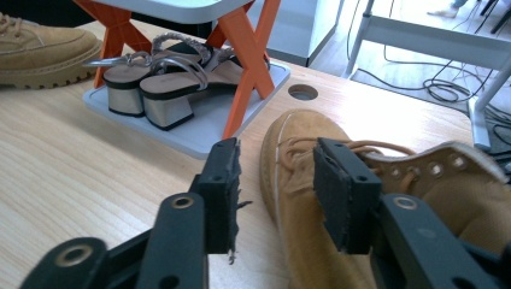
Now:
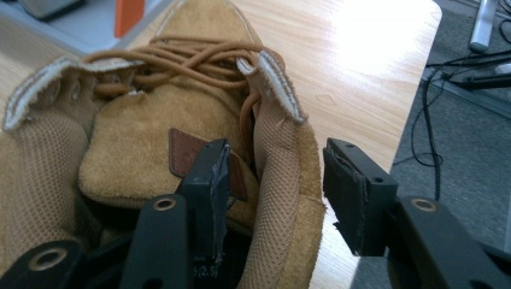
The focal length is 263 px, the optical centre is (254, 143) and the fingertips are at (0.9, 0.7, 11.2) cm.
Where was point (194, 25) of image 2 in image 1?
[309, 131]
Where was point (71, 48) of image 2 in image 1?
[185, 148]
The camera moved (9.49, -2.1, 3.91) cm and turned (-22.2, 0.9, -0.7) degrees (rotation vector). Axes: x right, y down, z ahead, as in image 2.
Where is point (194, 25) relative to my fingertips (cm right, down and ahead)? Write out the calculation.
Match in image 1: (309, 131)
Lens distortion: small
Corrected for the turn = (309, 131) rotated by (22.2, -0.9, 0.7) degrees = (311, 22)
Disparity in x = 311 − 194 = 117 px
Pixels from centre = 311 − 254 = 57 px
Depth = (focal length × move right − pixels from centre × move ahead) / disparity = (263 × 9.49 − 57 × 3.91) / 117 = (2495.87 − 222.87) / 117 = 2273 / 117 = 19.4 cm
Right of the camera = (x − centre x) × depth / focal length = (194 − 254) × 19.4 / 263 = -4.4 cm
Down from the camera = (y − centre y) × depth / focal length = (25 − 143) × 19.4 / 263 = -8.7 cm
Offset = (right, down, depth) − fingertips = (-4.4, -8.7, 19.4) − (0.9, 0.7, 11.2) = (-5.3, -9.4, 8.2) cm
Between the fingers? no
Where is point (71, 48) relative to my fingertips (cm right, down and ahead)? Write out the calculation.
Match in image 1: (185, 148)
Lens distortion: small
Corrected for the turn = (185, 148) rotated by (22.2, -0.9, 0.7) degrees = (176, 40)
Disparity in x = 176 − 71 = 105 px
Pixels from centre = 176 − 254 = -78 px
Depth = (focal length × move right − pixels from centre × move ahead) / disparity = (263 × 9.49 − (-78) × 3.91) / 105 = (2495.87 − (-304.98)) / 105 = 2800.85 / 105 = 26.7 cm
Right of the camera ≈ -18.8 cm
Down from the camera ≈ -9.8 cm
Offset = (right, down, depth) − fingertips = (-18.8, -9.8, 26.7) − (0.9, 0.7, 11.2) = (-19.7, -10.5, 15.5) cm
Between the fingers? no
